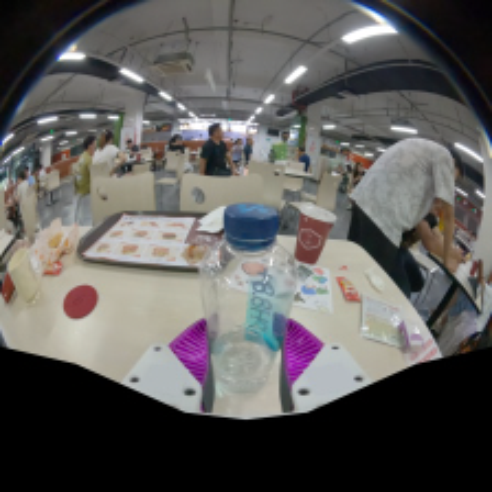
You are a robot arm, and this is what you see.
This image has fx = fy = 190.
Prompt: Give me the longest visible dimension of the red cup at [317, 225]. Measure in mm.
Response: I'd guess 136 millimetres.

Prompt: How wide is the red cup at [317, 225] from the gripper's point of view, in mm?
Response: About 66 millimetres across.

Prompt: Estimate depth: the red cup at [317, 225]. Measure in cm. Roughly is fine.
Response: Estimated at 39 centimetres.

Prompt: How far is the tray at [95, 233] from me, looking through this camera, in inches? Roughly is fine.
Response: Around 16 inches.

